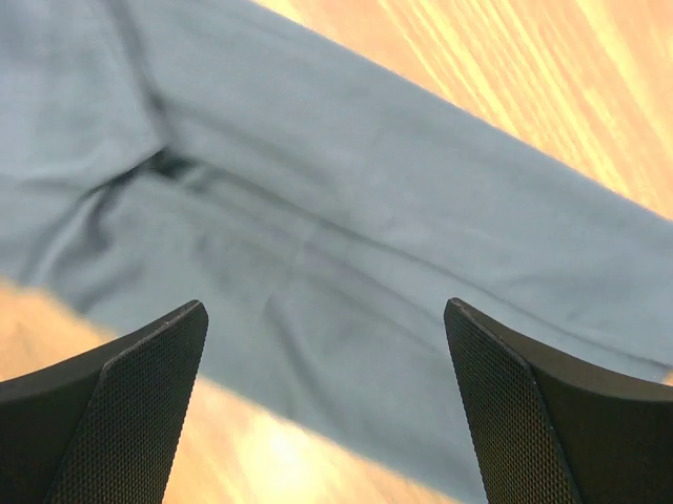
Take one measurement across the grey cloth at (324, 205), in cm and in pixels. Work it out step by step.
Actual span ≈ 21.8 cm
Edge pixels: (233, 389), (391, 74)
Apparent span = √((391 - 233)² + (389 - 74)²) = 352 px
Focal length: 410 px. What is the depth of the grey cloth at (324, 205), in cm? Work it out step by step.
Depth = focal length × actual span / apparent span = 410 × 21.8 / 352 = 25.4 cm
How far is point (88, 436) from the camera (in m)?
0.081
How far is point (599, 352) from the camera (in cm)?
27.5
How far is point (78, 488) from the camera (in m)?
0.078
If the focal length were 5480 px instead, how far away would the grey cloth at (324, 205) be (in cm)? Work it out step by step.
Depth = focal length × actual span / apparent span = 5480 × 21.8 / 352 = 339.4 cm
